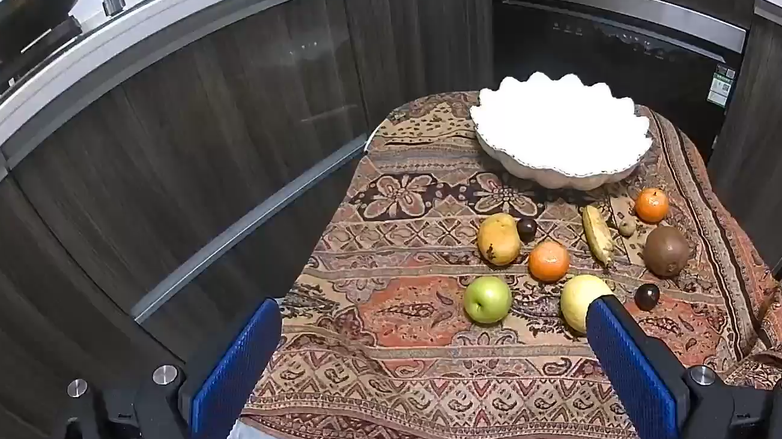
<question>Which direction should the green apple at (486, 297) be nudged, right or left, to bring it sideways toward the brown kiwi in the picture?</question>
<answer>right</answer>
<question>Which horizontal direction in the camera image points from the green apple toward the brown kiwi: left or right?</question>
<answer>right</answer>
